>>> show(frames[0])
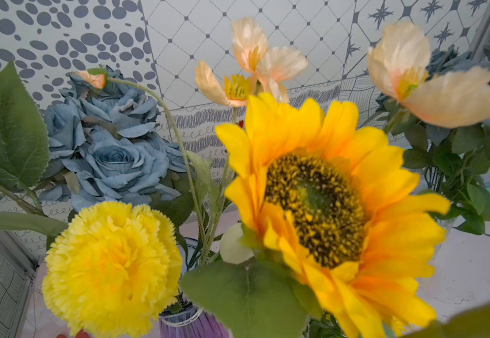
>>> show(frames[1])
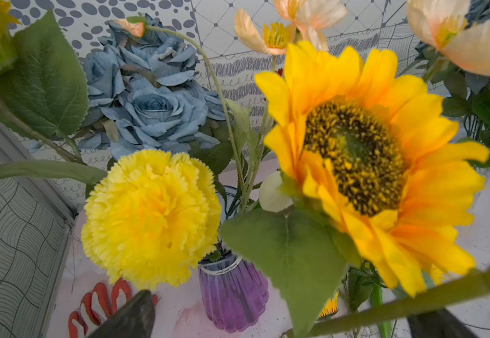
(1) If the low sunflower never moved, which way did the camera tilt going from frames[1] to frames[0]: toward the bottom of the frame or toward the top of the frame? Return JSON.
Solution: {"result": "toward the top of the frame"}
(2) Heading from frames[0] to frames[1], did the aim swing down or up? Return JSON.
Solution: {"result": "down"}
